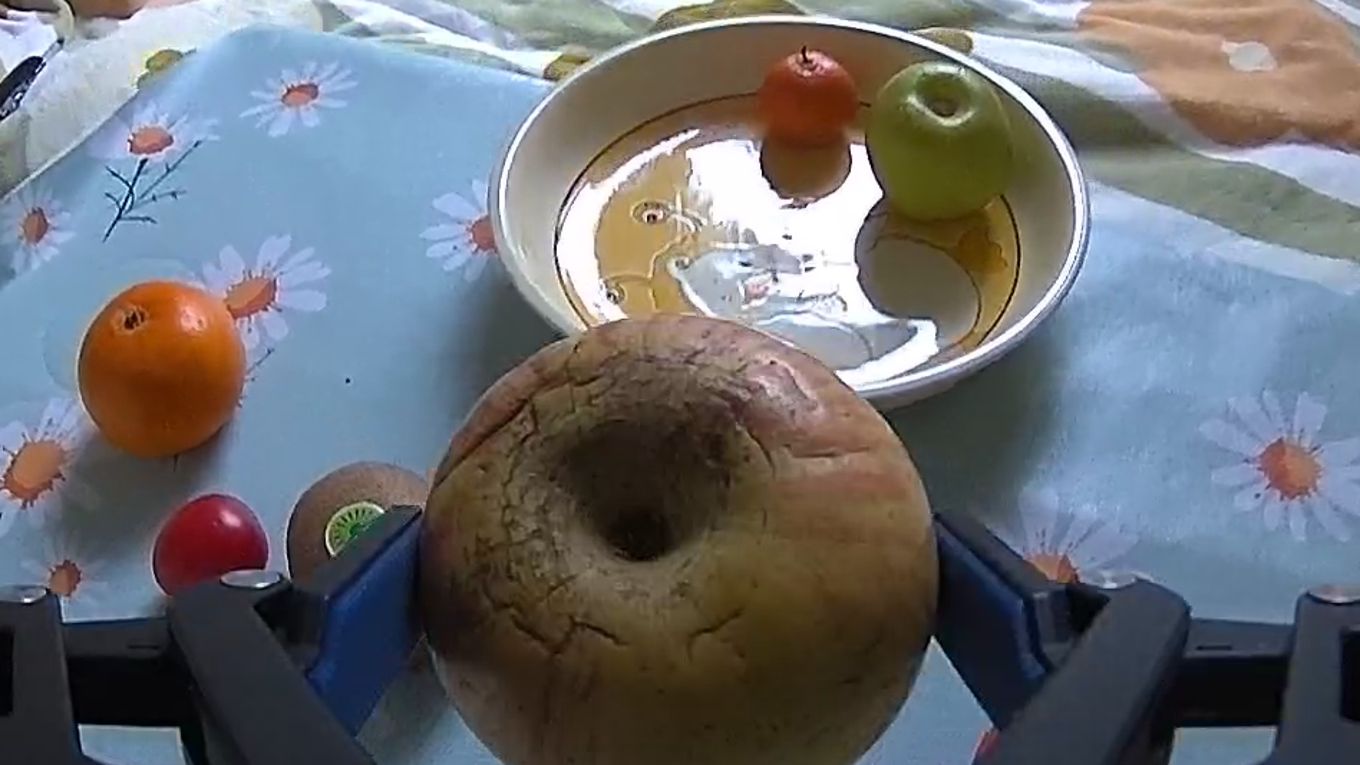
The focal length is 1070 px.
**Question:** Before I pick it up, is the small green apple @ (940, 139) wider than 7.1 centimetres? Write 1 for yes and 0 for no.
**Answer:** 0

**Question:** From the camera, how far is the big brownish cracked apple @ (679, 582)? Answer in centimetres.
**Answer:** 11.0

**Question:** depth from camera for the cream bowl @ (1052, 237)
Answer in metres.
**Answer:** 0.334

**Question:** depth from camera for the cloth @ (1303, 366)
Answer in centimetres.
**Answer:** 31.6

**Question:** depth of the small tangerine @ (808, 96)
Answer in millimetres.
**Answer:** 390

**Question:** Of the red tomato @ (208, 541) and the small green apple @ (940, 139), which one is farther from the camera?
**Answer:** small green apple

